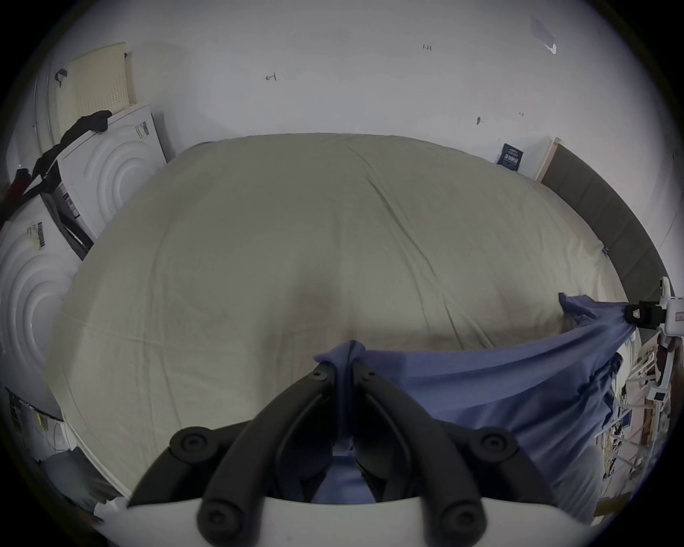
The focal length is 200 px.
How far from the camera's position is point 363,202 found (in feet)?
1.17

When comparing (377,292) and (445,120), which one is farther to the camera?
(445,120)

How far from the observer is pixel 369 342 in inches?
8.22

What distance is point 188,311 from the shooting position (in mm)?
212

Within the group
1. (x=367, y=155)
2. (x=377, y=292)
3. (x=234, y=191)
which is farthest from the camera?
(x=367, y=155)

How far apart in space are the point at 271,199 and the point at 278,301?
222mm

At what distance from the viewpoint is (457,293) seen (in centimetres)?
24.9

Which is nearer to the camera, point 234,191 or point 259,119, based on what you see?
point 234,191

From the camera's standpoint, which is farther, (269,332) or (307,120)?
(307,120)

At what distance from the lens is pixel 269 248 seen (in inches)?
11.00

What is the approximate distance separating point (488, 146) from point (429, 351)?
1.17 metres

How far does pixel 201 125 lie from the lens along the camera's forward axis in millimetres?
658

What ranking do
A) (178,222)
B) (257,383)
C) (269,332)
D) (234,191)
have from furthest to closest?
(234,191)
(178,222)
(269,332)
(257,383)

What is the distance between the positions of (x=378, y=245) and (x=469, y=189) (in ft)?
1.27

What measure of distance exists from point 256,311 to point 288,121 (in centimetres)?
89.3

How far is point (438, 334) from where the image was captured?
21.5cm

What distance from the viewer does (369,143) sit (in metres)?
0.61

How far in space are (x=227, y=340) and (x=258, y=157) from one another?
1.722 feet

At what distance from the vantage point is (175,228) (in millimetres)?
304

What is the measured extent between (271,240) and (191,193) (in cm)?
31.4

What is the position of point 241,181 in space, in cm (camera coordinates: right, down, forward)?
(-23.4, -21.7, 40.3)

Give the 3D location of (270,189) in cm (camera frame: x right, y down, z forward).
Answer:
(-14.8, -17.4, 37.6)

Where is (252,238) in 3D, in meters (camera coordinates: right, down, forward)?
(-0.139, -0.056, 0.291)
